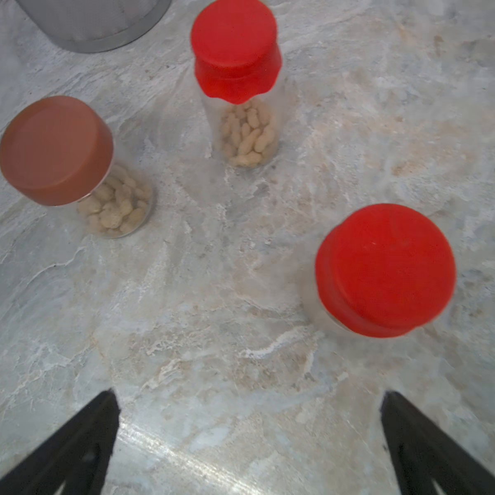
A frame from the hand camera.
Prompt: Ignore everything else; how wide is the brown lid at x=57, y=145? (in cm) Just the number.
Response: 8.6

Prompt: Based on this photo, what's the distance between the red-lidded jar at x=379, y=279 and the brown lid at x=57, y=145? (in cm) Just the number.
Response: 24.6

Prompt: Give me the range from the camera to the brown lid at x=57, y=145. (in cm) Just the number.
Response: 21.6

